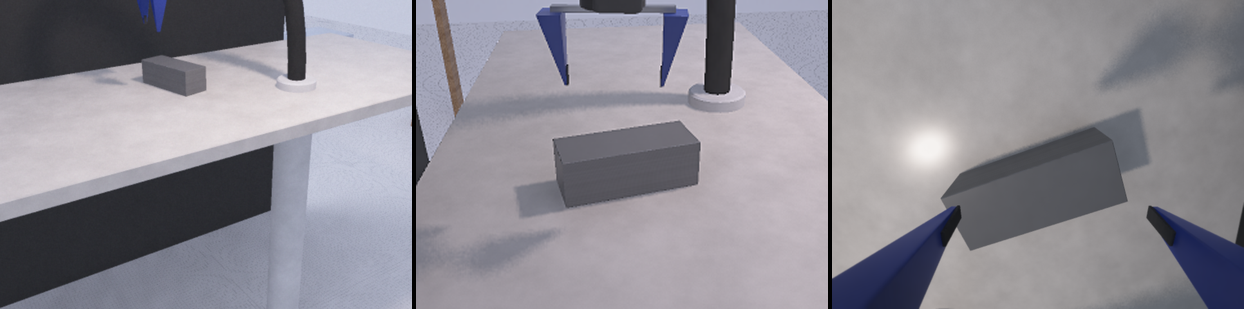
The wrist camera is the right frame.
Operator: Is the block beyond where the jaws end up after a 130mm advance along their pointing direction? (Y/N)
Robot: N
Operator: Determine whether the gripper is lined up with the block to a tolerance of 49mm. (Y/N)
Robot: Y
